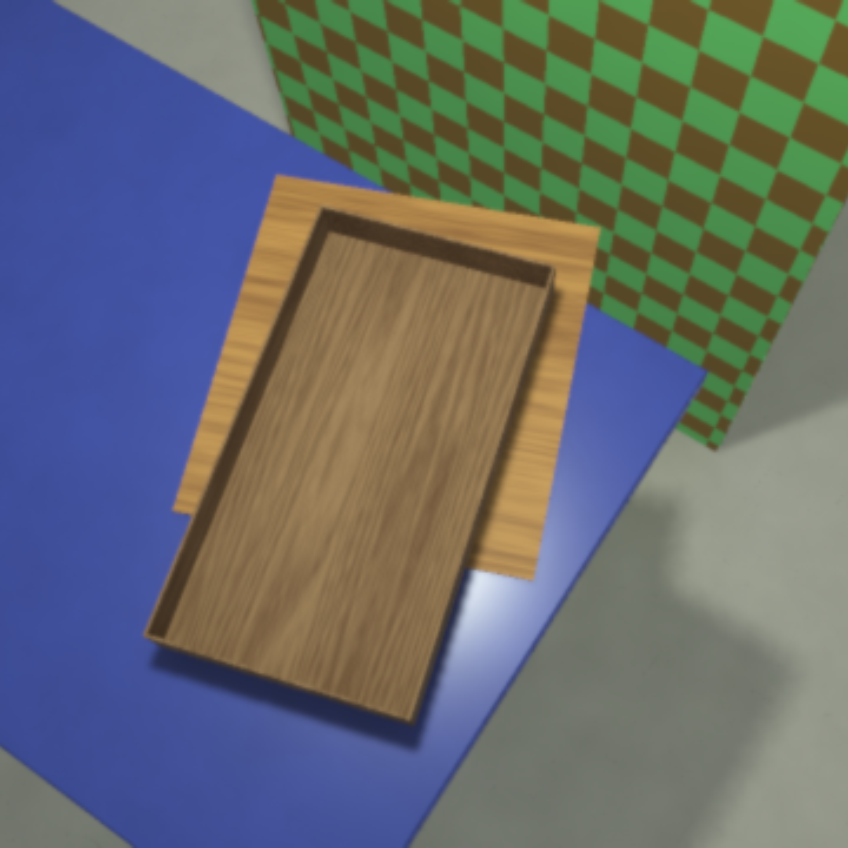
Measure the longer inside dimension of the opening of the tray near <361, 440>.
0.344 m.
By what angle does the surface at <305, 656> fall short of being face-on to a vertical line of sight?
0°.
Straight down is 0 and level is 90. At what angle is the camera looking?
21°.
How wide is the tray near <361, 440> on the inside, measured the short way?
0.184 m.
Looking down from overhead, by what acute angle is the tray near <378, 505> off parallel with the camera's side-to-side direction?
72°.
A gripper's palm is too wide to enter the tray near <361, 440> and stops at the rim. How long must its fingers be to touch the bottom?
0.037 m.
